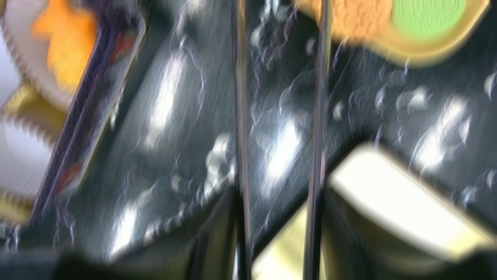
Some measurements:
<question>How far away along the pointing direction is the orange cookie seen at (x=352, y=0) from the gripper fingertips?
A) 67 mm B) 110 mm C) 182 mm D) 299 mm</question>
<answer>B)</answer>
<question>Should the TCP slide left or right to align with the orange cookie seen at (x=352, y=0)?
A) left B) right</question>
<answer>B)</answer>
